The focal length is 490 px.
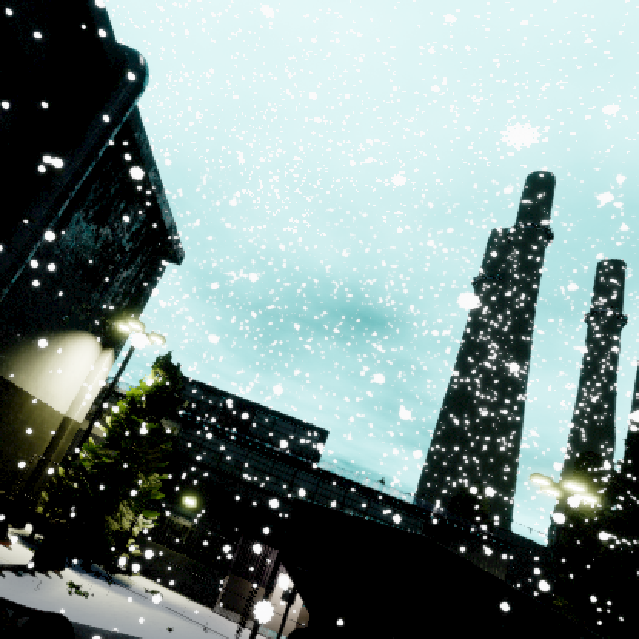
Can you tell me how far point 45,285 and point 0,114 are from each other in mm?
6501

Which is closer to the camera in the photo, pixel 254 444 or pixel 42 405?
pixel 42 405

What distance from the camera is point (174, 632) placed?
15.6 meters

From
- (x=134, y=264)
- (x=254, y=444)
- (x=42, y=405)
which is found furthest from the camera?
(x=254, y=444)

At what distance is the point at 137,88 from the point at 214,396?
18.7 metres

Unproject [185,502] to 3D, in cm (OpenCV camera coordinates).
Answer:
(-683, 920, 2418)

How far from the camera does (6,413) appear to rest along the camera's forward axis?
17.6 m

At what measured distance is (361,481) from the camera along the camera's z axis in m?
28.2

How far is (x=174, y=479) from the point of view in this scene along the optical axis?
24.6 m

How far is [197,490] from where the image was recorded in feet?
80.3

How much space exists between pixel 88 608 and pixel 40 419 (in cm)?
936

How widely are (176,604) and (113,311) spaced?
13.4m

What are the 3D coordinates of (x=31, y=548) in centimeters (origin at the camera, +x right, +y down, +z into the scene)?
(-1066, 848, 1705)

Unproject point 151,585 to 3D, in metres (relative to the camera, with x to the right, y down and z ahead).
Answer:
(-7.61, 11.95, 21.45)

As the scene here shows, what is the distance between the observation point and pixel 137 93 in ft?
52.7

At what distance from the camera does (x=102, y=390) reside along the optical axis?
85.7ft

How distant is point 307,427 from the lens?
29.3m

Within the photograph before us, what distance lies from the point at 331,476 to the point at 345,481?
72 centimetres

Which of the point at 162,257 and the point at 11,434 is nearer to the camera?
the point at 11,434

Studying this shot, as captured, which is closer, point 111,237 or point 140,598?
point 140,598

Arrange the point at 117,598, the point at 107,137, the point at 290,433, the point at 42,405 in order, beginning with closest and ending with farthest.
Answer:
the point at 107,137 < the point at 117,598 < the point at 42,405 < the point at 290,433

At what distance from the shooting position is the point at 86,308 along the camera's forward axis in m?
20.9

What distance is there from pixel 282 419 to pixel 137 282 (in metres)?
11.7
